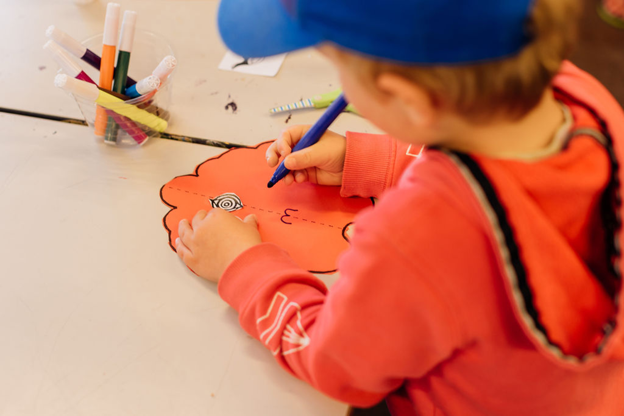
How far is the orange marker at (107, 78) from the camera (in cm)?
67.3
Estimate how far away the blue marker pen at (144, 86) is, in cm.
65.8
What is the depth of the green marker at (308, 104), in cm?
76.3
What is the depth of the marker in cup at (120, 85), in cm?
67.5
